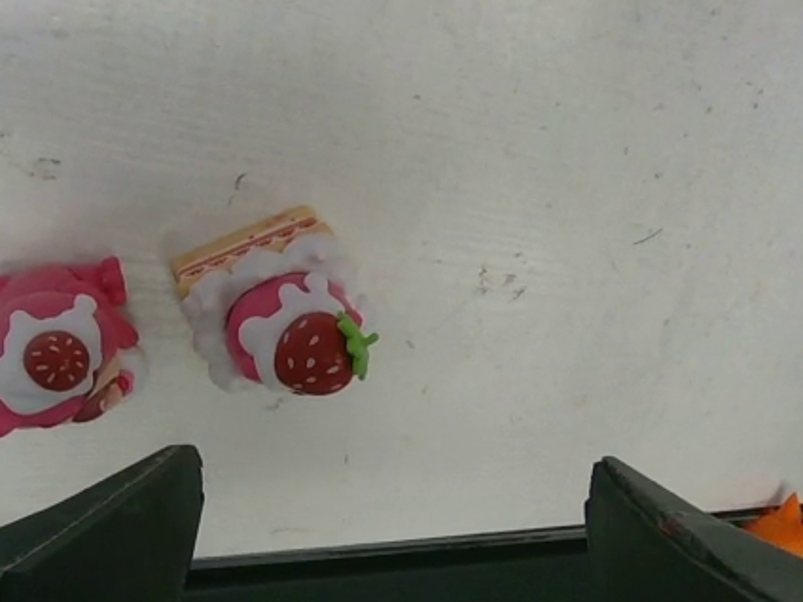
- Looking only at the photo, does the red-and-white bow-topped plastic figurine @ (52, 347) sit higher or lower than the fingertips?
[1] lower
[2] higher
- 2
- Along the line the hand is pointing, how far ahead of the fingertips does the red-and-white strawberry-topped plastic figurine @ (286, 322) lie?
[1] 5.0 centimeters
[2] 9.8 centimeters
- 1
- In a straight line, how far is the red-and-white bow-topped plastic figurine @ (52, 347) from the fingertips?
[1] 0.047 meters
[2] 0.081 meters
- 2
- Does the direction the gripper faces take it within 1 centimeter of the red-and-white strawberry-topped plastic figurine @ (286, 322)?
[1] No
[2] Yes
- 1
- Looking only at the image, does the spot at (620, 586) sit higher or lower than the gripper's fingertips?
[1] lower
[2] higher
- 1
